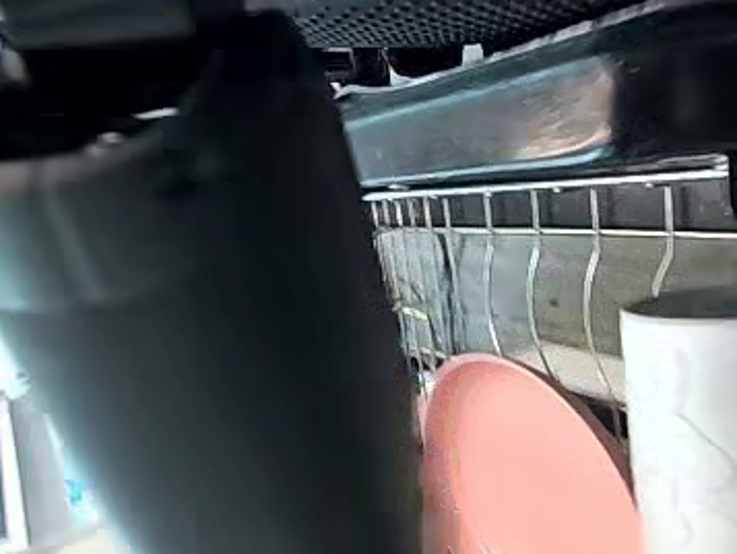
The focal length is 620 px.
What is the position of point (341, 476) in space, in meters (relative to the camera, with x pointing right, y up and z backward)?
(-0.002, -0.019, -0.064)

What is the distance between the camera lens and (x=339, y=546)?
0.066 metres

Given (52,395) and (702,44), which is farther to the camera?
(702,44)

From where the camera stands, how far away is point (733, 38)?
0.083 m

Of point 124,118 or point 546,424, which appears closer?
point 124,118

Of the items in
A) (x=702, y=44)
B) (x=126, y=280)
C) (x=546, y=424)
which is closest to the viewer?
(x=126, y=280)

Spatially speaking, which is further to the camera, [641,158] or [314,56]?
[641,158]

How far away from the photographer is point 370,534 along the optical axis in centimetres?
6.8

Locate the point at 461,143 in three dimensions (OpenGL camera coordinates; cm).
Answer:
(1.8, 2.6, -11.8)

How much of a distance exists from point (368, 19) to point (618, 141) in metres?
0.043

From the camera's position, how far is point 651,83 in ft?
0.274

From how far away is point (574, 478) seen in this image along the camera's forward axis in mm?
349

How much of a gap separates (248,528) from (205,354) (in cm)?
1.9

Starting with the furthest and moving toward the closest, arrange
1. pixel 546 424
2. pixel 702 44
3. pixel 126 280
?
pixel 546 424
pixel 702 44
pixel 126 280

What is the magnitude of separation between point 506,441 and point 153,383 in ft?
1.236

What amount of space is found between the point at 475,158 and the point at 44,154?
0.265 ft

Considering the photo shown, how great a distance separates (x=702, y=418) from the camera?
0.163 m

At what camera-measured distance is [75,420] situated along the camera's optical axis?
0.060 metres

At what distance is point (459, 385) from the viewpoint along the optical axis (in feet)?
1.383

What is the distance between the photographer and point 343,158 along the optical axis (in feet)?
0.200

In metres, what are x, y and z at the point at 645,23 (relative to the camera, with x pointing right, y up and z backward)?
(0.039, 0.036, -0.082)

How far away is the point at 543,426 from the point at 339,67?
312mm
